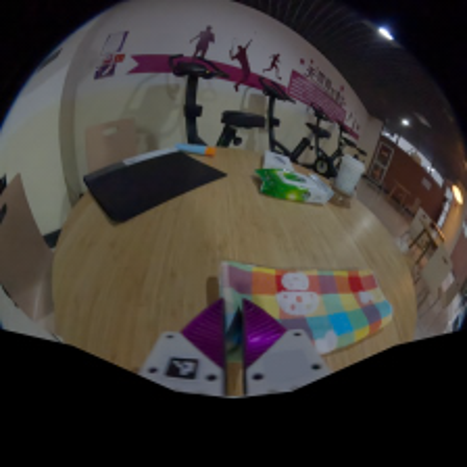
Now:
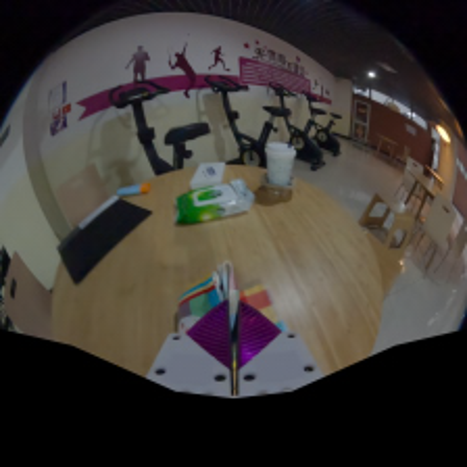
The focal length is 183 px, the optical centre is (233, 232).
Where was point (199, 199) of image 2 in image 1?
[286, 177]
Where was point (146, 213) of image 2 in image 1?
[220, 174]
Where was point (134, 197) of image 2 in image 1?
[197, 155]
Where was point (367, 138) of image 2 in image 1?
[383, 181]
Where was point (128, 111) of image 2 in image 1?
[179, 82]
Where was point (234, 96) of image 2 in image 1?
[278, 105]
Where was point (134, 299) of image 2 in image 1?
[227, 258]
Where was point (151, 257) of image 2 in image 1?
[240, 216]
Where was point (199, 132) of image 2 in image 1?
[257, 123]
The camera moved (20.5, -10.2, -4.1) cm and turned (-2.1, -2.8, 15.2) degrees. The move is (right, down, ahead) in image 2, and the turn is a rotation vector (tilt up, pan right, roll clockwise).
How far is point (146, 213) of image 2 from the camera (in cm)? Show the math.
In image 1: (220, 174)
Lens distortion: too large to triangulate
Depth: about 50.0 cm
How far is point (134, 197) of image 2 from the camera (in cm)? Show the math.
In image 1: (197, 155)
Lens distortion: too large to triangulate
Depth: about 59.7 cm
